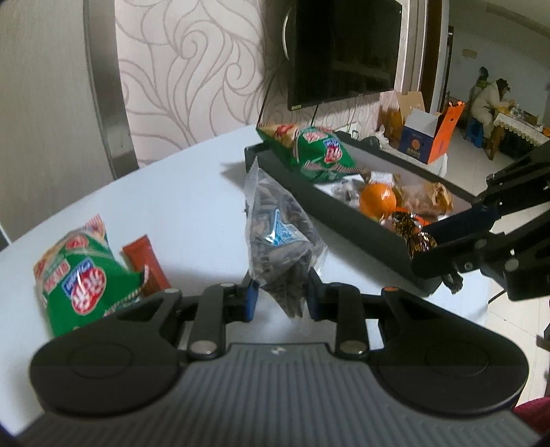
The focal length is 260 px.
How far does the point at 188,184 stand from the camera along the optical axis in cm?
34.5

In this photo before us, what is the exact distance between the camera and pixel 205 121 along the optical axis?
1.923ft

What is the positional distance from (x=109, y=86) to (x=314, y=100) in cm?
59.6

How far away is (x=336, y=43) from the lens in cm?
68.5

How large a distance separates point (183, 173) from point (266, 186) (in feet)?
0.906

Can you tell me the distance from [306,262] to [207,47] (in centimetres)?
57.7

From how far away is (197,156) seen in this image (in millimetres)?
421

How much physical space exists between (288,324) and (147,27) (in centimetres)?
56.4

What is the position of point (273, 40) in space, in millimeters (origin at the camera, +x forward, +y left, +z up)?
(605, 14, 495)

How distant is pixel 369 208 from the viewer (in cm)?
26.9

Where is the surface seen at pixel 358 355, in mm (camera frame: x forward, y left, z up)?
(54, -20, -35)

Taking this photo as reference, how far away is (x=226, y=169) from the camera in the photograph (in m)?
0.381

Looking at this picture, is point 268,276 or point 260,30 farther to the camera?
point 260,30

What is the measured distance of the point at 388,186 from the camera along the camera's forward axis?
0.275 m

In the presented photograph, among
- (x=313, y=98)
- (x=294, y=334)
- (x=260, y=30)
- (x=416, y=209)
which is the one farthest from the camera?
(x=313, y=98)

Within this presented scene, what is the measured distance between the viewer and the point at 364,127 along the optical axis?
1.260 meters

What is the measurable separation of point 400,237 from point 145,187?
338 mm

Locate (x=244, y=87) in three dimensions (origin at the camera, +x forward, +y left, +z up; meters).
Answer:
(0.623, 0.089, 0.341)

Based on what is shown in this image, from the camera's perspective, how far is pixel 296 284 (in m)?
0.120

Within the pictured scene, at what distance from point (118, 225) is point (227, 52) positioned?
0.491 meters

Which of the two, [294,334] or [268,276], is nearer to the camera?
[268,276]

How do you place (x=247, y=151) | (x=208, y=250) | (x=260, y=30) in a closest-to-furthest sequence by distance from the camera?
(x=208, y=250)
(x=247, y=151)
(x=260, y=30)

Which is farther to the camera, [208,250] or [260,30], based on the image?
[260,30]
